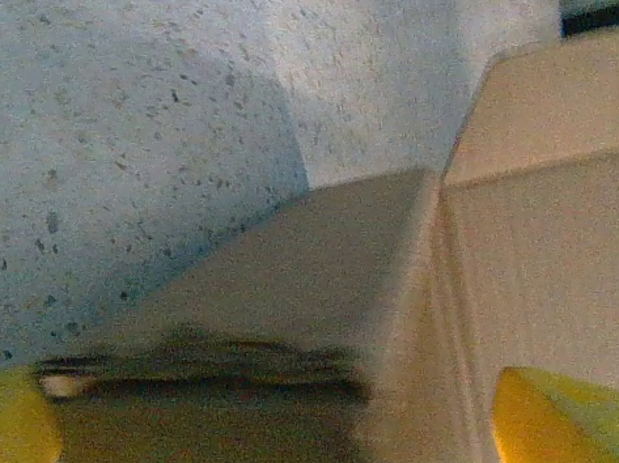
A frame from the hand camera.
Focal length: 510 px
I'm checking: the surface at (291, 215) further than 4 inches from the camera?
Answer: yep
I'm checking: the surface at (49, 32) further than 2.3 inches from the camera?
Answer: yep
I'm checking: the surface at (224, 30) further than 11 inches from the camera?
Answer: nope
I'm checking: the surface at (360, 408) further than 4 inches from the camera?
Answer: nope
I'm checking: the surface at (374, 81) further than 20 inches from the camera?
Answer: nope
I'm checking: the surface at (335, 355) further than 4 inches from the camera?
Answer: nope
